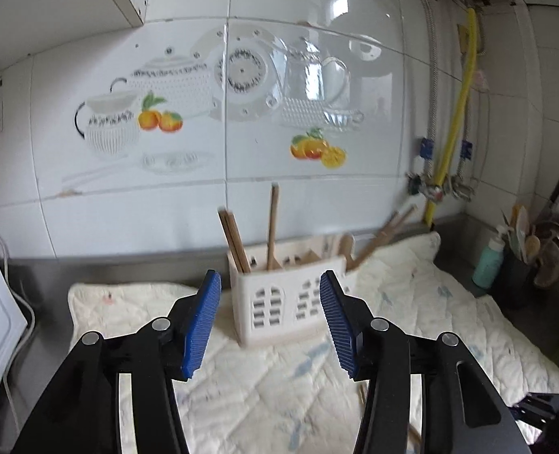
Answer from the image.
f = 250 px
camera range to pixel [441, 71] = 38.9cm.
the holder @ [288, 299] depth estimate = 32.1cm.
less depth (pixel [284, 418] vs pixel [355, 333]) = Pixel [355, 333].
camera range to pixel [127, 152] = 29.6cm.
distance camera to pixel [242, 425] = 22.4cm.
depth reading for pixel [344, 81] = 34.8cm.
